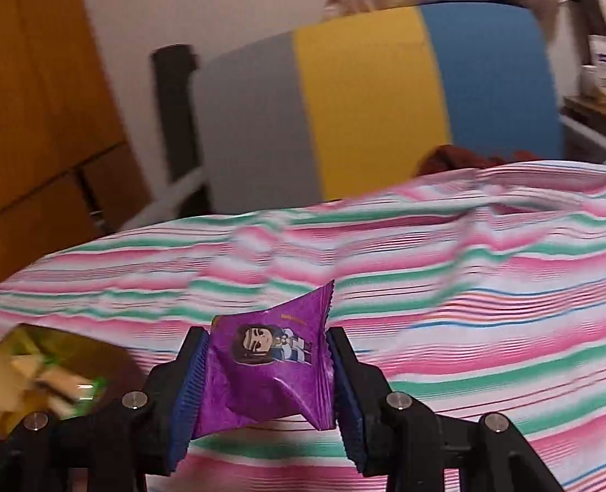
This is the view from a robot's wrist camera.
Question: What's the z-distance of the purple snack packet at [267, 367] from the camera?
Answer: Looking through the camera, the purple snack packet at [267, 367] is about 9.6cm away.

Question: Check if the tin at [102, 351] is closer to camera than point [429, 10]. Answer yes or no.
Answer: yes

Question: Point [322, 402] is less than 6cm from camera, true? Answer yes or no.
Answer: no

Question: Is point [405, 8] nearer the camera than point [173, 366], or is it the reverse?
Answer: Of point [405, 8] and point [173, 366], the lower depth value goes to point [173, 366].

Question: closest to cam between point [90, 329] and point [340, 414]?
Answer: Comparing point [90, 329] with point [340, 414], the nearer to the camera is point [340, 414].

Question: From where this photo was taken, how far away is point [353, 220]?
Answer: Point [353, 220] is at a depth of 43.7cm.

